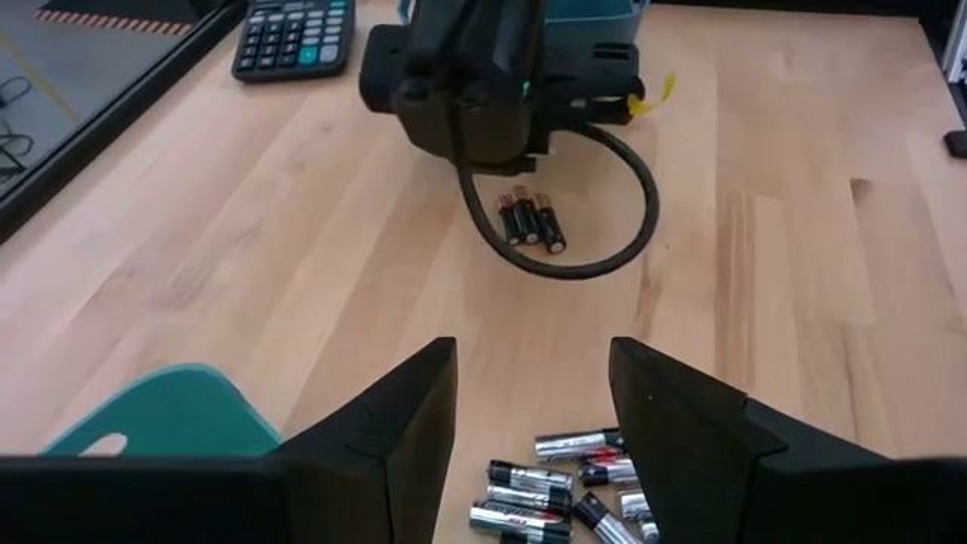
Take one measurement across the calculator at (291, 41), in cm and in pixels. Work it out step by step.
Physical span: about 12.0 cm
Endpoints: (240, 41), (351, 41)
Span in pixels = 351 - 240 = 111 px
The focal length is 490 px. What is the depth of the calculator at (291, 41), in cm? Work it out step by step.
Depth = focal length * physical span / span in pixels = 490 * 12.0 / 111 = 53.0 cm
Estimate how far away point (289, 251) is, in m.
0.361
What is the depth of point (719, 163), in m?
0.382
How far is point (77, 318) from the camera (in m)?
0.339
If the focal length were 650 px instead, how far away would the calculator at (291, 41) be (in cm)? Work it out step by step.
Depth = focal length * physical span / span in pixels = 650 * 12.0 / 111 = 70.3 cm
